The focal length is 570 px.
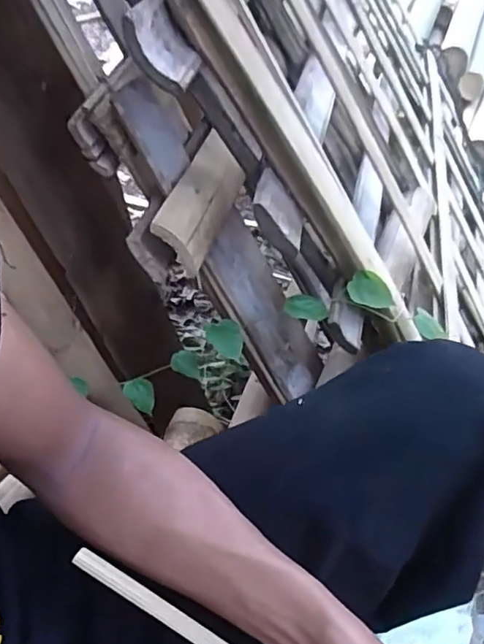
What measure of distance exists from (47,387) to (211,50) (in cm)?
27.6

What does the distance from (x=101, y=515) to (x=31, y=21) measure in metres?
0.433

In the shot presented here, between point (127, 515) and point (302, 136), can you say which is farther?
point (302, 136)

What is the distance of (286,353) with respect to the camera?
23.13 inches

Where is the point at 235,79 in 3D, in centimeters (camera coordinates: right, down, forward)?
(0.0, -16.4, 47.0)

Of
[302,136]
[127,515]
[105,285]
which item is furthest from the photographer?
[105,285]

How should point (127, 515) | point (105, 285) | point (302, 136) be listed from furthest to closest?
1. point (105, 285)
2. point (302, 136)
3. point (127, 515)

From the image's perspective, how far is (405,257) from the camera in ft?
2.357

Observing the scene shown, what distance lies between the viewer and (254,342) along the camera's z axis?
1.841 ft

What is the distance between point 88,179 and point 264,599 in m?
0.469

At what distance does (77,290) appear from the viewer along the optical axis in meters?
0.666

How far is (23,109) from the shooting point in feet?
1.883

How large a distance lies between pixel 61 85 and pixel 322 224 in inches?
10.90

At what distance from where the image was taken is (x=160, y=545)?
0.335m

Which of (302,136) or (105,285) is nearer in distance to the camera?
(302,136)

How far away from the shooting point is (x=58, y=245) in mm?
635

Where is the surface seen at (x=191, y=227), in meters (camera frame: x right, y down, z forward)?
(-0.034, -0.063, 0.473)

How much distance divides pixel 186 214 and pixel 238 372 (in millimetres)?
745

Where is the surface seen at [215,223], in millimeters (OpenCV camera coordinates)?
(-18, -73, 523)

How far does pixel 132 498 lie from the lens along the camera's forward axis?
1.104ft

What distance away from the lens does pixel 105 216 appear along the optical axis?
0.672 meters

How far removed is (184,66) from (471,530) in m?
0.366
